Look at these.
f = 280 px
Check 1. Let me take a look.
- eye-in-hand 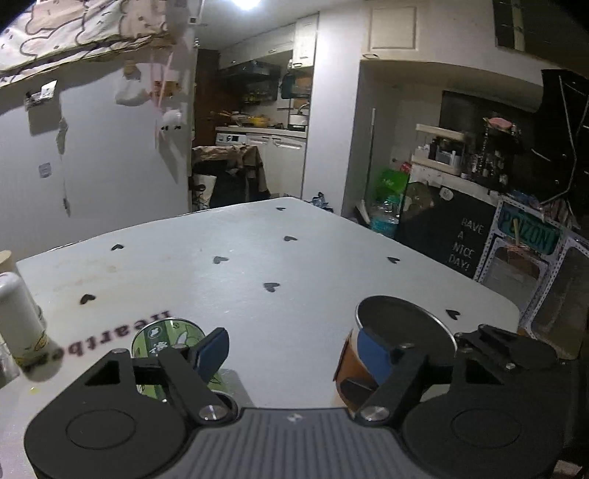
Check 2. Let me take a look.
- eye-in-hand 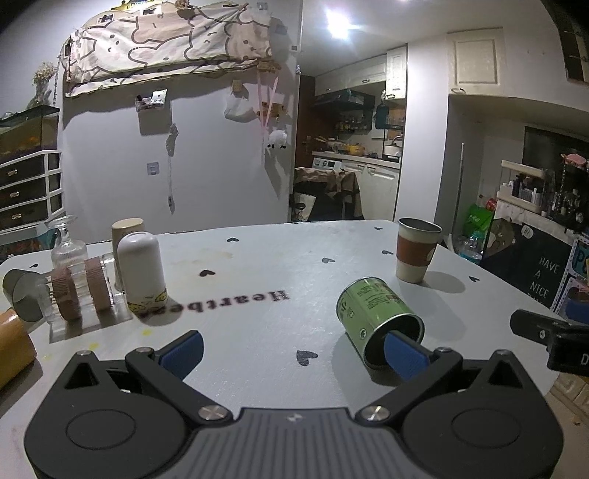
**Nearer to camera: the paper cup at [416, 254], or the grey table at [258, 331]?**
the grey table

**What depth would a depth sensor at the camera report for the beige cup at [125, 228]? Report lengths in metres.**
0.35 m

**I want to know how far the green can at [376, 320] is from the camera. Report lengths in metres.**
0.25 m

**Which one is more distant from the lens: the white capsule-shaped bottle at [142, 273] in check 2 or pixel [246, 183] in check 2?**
pixel [246, 183] in check 2

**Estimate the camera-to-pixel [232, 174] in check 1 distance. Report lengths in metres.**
1.36 m

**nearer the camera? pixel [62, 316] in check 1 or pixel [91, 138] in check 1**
pixel [62, 316] in check 1

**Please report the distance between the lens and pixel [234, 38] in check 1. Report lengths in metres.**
2.13 m

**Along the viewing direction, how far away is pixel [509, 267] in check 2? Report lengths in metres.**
1.29 m

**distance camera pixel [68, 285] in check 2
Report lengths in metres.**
0.27 m

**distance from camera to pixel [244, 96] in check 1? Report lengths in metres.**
3.05 m

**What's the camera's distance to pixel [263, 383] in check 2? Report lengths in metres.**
0.25 m

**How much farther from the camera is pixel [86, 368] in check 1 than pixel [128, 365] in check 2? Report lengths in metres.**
0.14 m

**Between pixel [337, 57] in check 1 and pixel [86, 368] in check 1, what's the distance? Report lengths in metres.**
2.08 m

